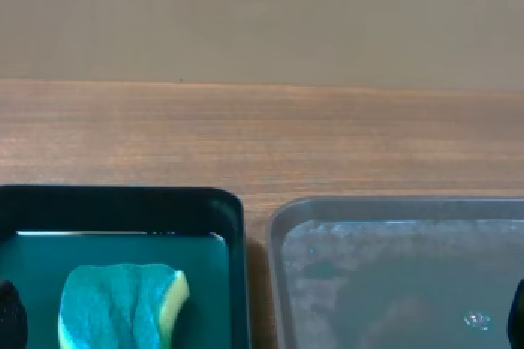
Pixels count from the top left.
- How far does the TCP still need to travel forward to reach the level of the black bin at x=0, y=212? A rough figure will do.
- 21cm
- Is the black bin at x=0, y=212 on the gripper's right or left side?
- left
